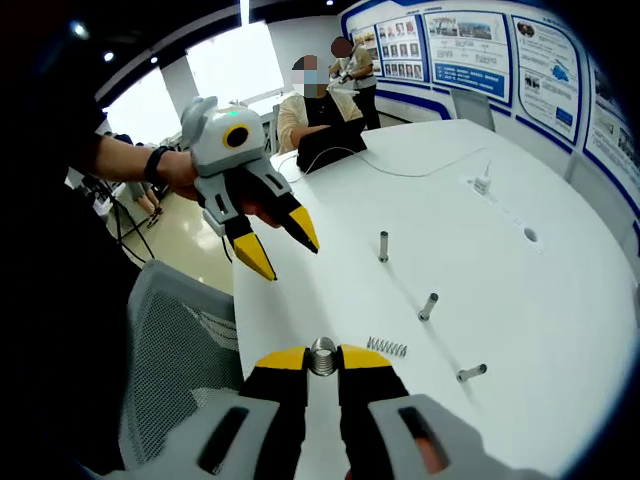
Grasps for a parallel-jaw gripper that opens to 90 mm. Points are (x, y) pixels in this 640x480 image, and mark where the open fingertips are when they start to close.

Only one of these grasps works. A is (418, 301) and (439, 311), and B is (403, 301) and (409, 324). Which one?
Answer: A

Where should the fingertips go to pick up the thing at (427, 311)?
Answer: [[426, 297], [432, 319]]

